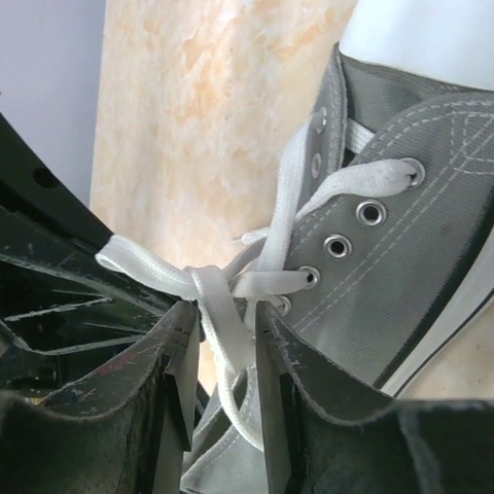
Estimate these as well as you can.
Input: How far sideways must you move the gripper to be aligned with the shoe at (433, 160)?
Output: right 2.3 inches
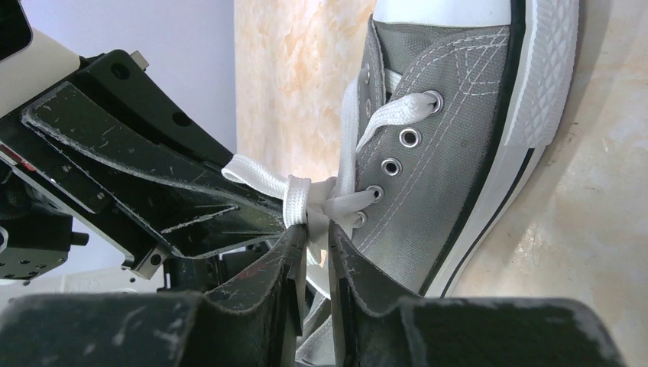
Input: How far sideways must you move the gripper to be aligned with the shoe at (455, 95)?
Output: right 2.0 inches
